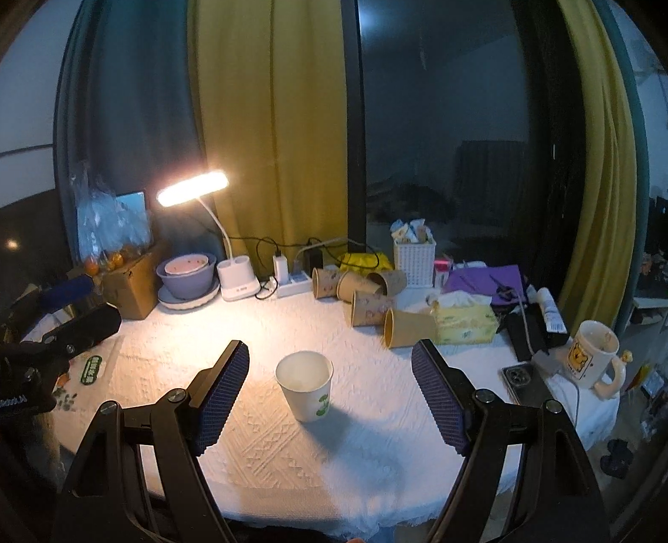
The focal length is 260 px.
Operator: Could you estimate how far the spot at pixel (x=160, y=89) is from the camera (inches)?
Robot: ~17.5 in.
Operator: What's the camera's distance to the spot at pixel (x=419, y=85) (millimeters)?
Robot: ~651 mm.
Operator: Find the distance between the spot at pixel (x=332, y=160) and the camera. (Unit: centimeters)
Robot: ~56.1 cm.
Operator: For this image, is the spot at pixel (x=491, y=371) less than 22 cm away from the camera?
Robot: No.
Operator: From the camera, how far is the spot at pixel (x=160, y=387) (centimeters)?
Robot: ~33.3 cm.
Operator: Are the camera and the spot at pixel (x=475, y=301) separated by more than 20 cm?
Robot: Yes.
